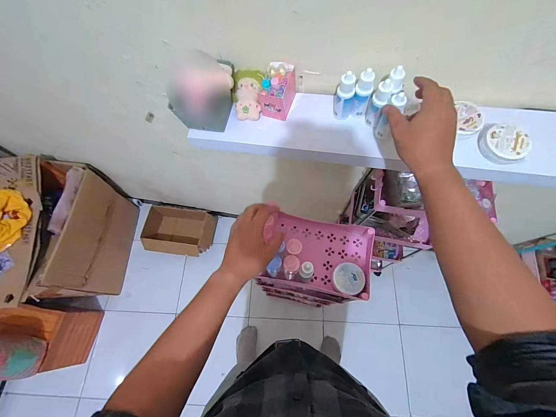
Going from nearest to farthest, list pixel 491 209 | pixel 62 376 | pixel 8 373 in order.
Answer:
pixel 491 209 → pixel 8 373 → pixel 62 376

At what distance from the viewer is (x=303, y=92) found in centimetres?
60.1

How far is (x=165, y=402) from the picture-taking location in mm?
328

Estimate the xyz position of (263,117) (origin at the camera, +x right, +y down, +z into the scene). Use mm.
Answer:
(-32, -207, 583)

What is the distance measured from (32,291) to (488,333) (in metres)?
1.380

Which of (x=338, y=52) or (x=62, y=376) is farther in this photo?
(x=62, y=376)

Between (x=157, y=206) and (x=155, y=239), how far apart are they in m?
0.193

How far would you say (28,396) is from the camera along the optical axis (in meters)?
1.277

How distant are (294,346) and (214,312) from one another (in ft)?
0.488

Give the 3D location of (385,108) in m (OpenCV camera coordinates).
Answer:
(0.182, -0.168, 0.433)

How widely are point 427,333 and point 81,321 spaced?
66.67 inches

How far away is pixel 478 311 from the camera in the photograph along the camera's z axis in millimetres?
314

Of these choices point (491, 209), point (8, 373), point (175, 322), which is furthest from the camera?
point (8, 373)

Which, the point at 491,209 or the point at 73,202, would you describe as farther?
the point at 73,202

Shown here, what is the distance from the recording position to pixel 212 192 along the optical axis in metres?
1.353

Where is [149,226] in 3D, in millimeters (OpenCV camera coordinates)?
(-752, 104, 1504)

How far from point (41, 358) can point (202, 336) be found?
3.731 ft

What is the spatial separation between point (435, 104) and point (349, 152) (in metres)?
0.202

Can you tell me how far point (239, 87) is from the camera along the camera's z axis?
21.89 inches

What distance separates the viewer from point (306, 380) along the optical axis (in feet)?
1.172

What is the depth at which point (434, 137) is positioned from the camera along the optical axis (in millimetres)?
367

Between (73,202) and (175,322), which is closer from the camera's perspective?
(175,322)

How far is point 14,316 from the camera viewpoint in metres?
1.108
